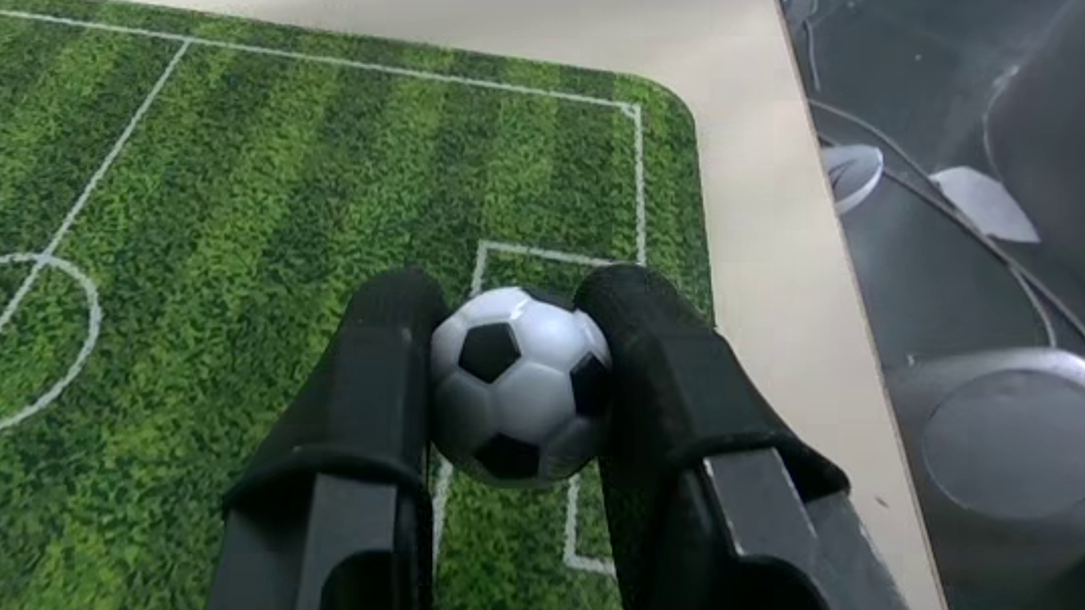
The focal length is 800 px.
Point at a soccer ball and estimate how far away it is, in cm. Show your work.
Pixel: (520, 358)
Edges: (520, 289), (520, 485)
Span in the image = 485 − 289 = 196 px
Physical span ≈ 2.1 cm
Depth = focal length × physical span / span in the image = 800 × 2.1 / 196 = 8.6 cm
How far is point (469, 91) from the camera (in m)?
0.186
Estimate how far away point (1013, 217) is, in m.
1.133
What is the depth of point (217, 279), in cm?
14.5
